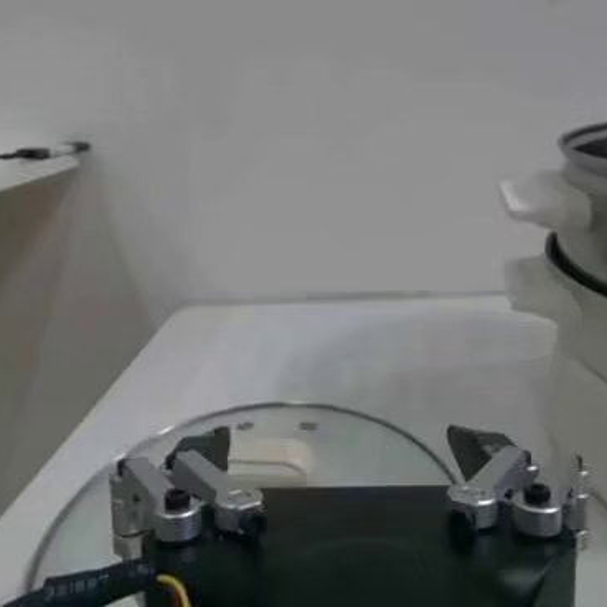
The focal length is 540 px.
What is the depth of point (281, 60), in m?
0.605
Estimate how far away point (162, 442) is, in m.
0.453
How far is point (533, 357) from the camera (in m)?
0.528
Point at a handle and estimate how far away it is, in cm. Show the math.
Position in the image: (546, 203)
Edge pixels: (509, 213), (585, 194)
Span in the image = sqrt((585 - 509)^2 + (213 - 194)^2) = 78 px
Actual span ≈ 4.3 cm
Distance from the camera = focal length * actual span / span in the image = 540 * 4.3 / 78 = 29.8 cm
